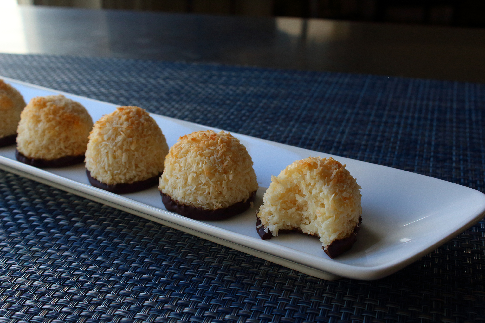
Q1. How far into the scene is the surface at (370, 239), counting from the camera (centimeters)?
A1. 29.3 cm

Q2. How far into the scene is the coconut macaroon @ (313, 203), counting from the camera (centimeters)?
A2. 29.4 cm

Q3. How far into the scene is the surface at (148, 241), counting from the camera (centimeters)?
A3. 31.0 cm

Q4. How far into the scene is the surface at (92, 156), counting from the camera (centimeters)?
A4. 34.3 cm

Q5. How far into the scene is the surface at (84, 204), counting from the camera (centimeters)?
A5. 34.0 cm

